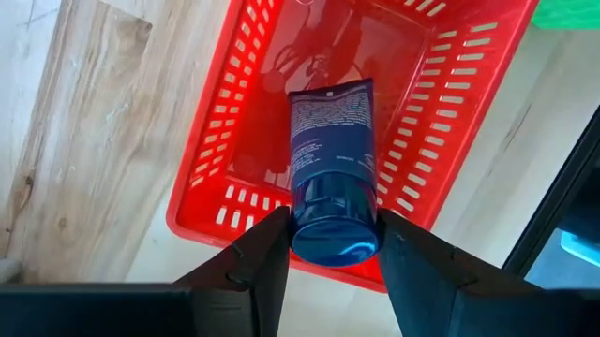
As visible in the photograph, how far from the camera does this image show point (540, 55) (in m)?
0.194

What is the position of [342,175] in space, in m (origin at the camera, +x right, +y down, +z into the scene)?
(0.012, 0.001, 0.090)

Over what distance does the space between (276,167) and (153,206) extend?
7.8 centimetres

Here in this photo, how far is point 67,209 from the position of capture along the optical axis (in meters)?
0.176

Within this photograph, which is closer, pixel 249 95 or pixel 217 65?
pixel 217 65

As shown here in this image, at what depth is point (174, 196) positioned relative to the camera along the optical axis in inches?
5.18

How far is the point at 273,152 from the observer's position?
0.182 meters

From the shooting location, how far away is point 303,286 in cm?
21.2

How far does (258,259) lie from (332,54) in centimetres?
13.5

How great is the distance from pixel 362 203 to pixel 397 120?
10.8cm

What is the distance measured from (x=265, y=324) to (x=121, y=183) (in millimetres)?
148

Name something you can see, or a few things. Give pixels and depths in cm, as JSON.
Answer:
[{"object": "red tray", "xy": [230, 202], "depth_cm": 16.2}, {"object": "dark blue tube", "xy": [330, 160], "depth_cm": 9.3}]

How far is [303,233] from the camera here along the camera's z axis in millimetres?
87

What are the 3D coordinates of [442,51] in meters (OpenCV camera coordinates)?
(0.074, -0.063, 0.159)

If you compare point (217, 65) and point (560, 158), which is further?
point (560, 158)

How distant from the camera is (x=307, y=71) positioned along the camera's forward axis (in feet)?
0.558

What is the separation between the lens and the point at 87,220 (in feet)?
0.588

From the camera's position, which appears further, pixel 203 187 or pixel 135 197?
pixel 135 197
